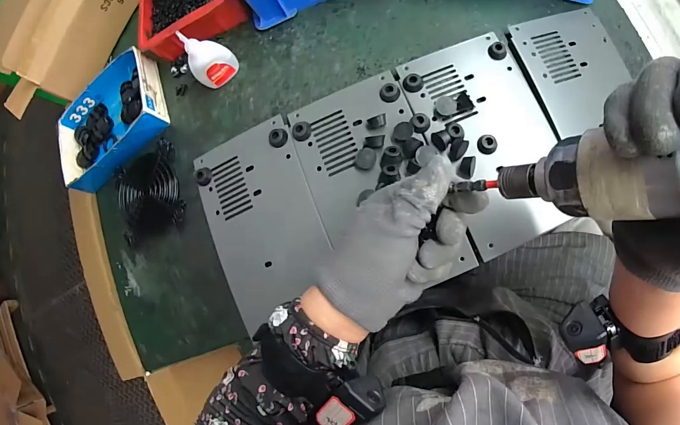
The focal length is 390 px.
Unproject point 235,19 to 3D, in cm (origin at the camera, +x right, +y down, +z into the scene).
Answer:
(-13.6, -22.6, 40.8)

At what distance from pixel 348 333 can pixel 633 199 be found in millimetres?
204

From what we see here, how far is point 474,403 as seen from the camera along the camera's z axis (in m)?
0.21

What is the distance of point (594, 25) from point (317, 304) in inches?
15.54

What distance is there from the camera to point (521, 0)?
13.33 inches

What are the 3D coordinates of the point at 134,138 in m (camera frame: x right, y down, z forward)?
(-0.234, -0.079, 0.381)

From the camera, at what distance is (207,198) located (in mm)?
385

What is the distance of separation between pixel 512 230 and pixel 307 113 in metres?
0.22

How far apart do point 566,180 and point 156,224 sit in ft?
1.33

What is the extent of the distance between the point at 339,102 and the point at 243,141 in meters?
0.10

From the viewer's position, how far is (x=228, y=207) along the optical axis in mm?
379

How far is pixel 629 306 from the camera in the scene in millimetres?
196

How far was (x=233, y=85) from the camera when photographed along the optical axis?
40.3cm

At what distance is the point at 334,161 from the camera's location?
356 mm

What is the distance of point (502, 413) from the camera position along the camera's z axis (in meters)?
0.20

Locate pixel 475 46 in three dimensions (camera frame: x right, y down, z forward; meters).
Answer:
(0.128, -0.166, 0.337)

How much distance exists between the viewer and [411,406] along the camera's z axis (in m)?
0.25

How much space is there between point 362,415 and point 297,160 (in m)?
0.23
